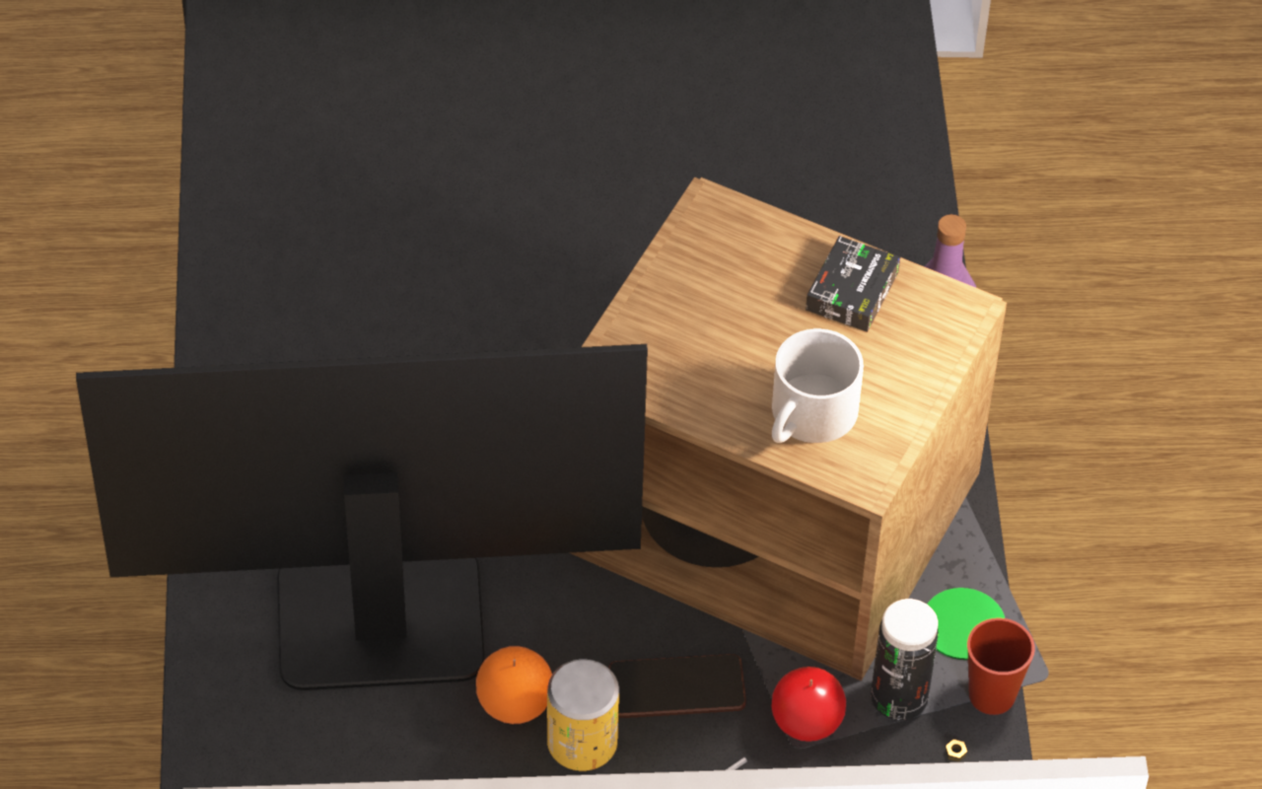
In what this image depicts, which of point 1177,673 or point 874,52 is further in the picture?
point 1177,673

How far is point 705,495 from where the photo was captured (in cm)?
383.1

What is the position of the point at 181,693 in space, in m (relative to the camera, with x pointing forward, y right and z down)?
(3.860, -0.480, 0.320)

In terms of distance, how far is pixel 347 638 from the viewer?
3894 mm

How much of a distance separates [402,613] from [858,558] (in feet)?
1.611

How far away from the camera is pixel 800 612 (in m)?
3.920

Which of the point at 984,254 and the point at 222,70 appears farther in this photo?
the point at 984,254

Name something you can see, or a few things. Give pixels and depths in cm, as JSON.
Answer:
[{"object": "nut", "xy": [955, 746], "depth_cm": 383.2}, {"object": "mug", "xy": [815, 387], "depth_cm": 373.1}]

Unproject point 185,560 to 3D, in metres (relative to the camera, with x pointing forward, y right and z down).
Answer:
(3.795, -0.467, 0.174)

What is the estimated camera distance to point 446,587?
3937 mm

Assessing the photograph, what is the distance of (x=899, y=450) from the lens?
368.9 centimetres

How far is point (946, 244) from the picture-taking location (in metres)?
3.883

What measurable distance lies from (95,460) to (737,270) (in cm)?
70.7

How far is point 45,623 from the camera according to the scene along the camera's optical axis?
16.252 ft

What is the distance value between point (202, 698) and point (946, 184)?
3.636ft

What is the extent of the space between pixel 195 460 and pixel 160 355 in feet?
5.264

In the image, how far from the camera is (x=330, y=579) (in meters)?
3.940
